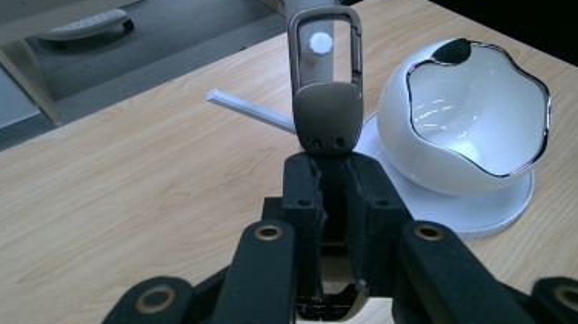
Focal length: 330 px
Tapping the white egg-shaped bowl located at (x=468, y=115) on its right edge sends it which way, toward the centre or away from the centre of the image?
toward the centre
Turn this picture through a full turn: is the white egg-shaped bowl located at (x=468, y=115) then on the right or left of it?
right
